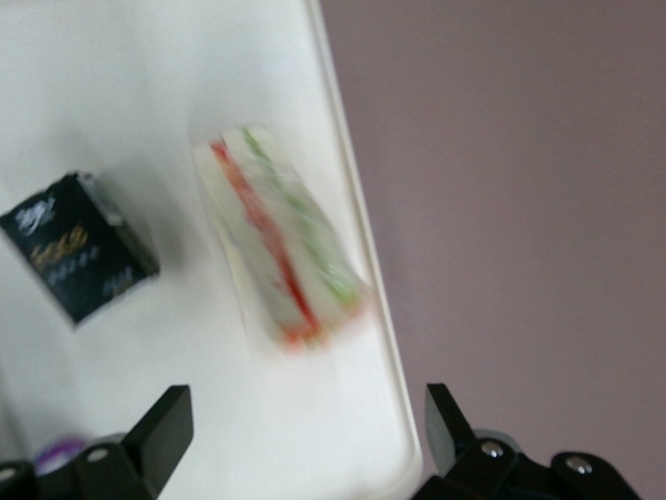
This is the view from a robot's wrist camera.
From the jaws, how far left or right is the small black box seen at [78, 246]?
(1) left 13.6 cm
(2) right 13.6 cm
1
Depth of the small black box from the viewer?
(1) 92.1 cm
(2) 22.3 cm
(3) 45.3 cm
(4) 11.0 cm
2
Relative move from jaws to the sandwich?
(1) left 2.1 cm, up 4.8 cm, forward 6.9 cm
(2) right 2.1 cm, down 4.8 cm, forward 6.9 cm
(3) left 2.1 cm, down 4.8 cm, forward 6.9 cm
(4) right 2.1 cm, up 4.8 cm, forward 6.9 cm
1
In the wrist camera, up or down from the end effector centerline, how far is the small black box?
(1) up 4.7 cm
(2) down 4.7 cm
1
